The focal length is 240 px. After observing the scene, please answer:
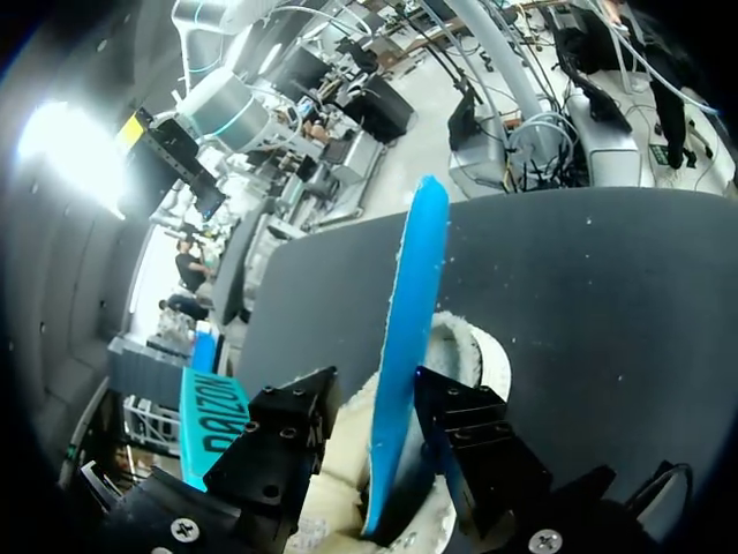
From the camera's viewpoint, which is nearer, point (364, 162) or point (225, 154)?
point (225, 154)

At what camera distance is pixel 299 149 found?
1836mm

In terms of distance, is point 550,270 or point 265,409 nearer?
point 265,409

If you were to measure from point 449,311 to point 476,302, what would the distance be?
0.084 ft

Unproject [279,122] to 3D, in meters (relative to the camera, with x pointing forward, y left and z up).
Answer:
(1.584, 0.804, 1.341)

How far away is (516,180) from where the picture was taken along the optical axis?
768 millimetres

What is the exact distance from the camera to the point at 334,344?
0.958ft

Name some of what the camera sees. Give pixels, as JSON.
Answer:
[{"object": "blue insole", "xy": [409, 335]}]

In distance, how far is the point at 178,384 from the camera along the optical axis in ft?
3.560

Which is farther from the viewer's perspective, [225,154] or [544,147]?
[225,154]

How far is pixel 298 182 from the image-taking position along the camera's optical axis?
2.928m

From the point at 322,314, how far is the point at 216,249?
296.2cm

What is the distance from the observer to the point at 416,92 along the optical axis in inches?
79.40

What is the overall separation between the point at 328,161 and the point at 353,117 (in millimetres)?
511

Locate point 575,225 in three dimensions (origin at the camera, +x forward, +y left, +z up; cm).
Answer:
(13.5, -15.1, 4.4)

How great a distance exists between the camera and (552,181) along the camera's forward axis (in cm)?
69.3

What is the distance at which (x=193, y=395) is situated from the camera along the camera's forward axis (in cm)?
33.4

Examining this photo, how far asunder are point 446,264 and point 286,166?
3804 mm
